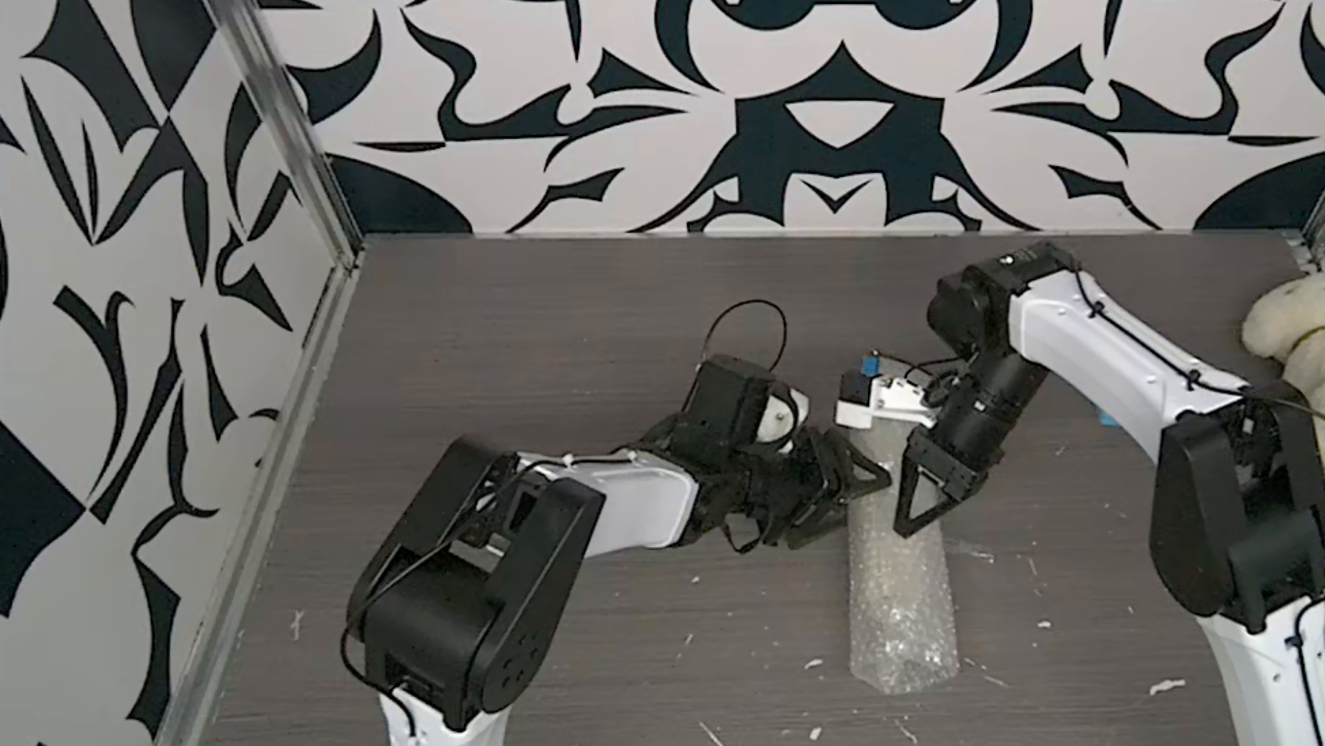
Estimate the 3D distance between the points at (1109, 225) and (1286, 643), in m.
0.72
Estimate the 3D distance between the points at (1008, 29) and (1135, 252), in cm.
34.3
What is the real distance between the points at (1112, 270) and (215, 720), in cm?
102.8
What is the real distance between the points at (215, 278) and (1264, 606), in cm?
96.2
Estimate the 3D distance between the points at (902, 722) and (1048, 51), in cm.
68.3
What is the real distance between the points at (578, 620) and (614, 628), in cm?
37.3
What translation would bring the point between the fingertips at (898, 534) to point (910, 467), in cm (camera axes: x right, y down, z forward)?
0.7, -6.1, -2.9
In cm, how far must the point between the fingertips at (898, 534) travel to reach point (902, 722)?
15.7
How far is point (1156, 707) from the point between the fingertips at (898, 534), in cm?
26.4
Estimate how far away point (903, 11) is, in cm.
103.5
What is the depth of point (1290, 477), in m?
0.61
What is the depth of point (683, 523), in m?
0.73
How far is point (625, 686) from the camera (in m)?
0.89
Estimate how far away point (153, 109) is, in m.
0.91
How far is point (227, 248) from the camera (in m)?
1.04
